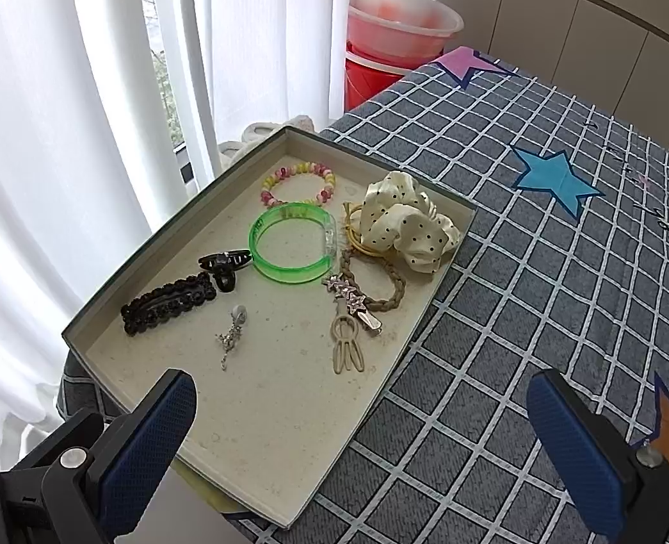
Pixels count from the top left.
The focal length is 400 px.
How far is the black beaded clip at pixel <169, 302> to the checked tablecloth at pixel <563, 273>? 34.5 cm
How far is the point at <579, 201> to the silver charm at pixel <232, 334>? 38.9 cm
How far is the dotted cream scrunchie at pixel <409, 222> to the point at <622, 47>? 143.9 cm
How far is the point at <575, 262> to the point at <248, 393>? 31.6 cm
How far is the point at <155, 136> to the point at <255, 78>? 35.8 cm
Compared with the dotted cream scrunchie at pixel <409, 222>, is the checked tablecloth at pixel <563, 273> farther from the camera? Yes
